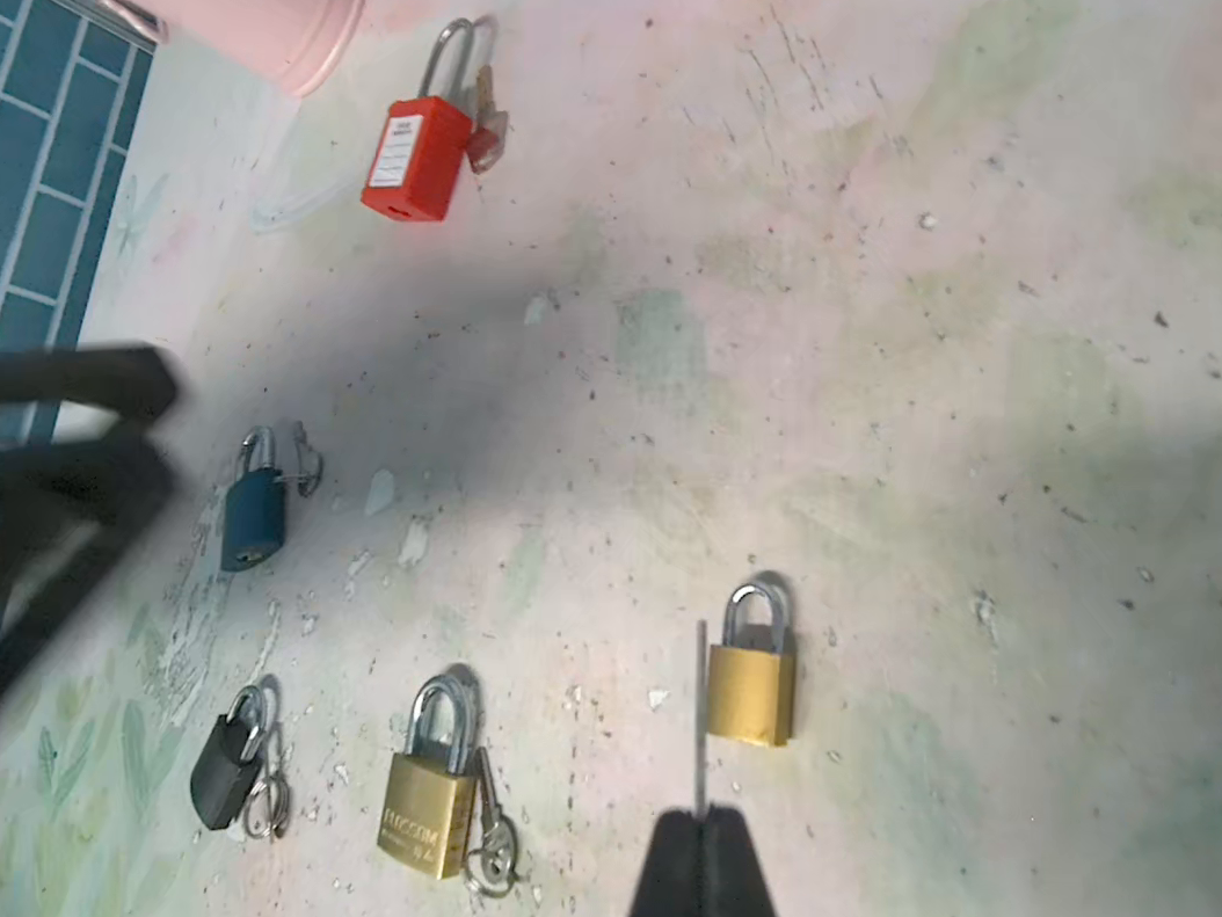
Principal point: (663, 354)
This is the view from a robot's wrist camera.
(1) position of the small brass padlock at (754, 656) wrt camera, x right, y down, z forward, units millimetres?
Solution: (15, 57, 186)
(2) In millimetres, what is the displacement from the camera's optical center to the black lock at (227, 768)? Use the axes x right, y down, z forward.
Solution: (-188, 138, 316)
(3) Estimate where the white label is relative to the camera in 3D, returning x, y, z in millimetres with axes x right, y down, z forward.
Solution: (-127, -106, 340)
